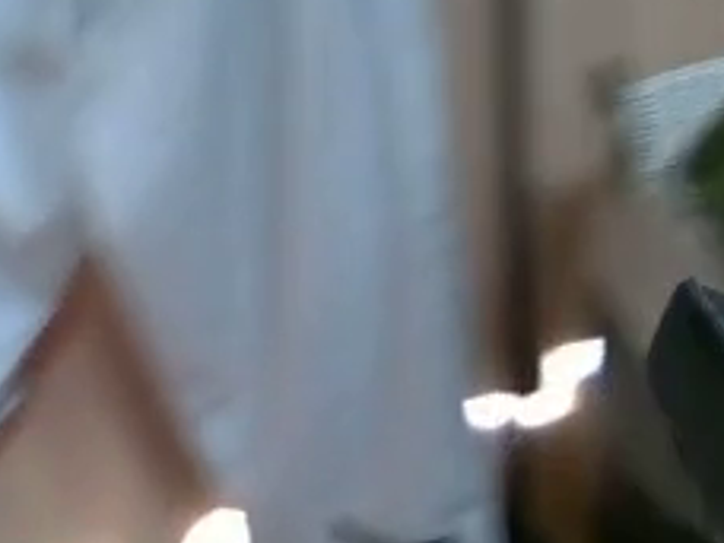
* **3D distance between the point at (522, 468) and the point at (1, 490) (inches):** 25
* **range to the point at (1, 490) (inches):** 36
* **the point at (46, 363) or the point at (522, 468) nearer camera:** point at (46, 363)
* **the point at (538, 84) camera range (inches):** 46
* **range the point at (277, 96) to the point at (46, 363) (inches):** 14
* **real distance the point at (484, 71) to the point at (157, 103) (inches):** 19
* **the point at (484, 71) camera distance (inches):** 44
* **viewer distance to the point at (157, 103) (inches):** 29
